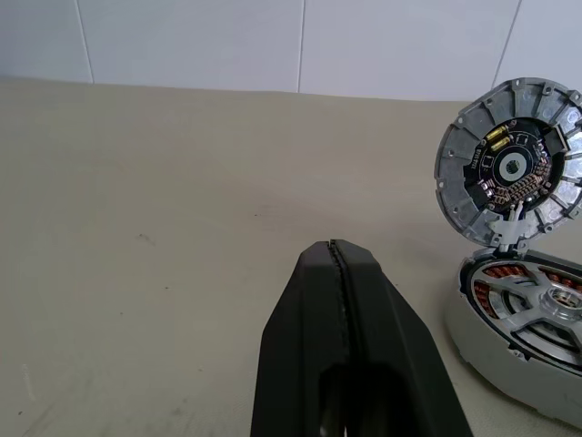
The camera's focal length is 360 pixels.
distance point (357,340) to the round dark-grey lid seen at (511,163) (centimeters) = 18.4
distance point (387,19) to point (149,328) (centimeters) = 61.3
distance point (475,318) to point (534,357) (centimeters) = 2.6
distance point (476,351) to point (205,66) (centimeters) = 57.5
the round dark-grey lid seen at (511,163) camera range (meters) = 0.198
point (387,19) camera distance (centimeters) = 58.5
